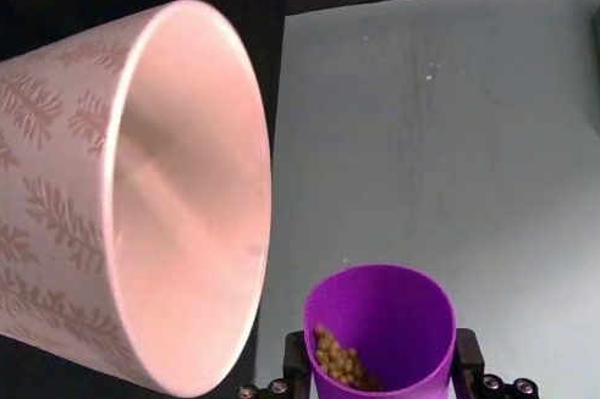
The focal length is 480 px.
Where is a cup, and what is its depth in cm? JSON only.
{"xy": [141, 208], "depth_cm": 22.4}
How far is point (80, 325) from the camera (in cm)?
11.8
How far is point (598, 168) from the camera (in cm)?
76.0
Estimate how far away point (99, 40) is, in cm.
12.8
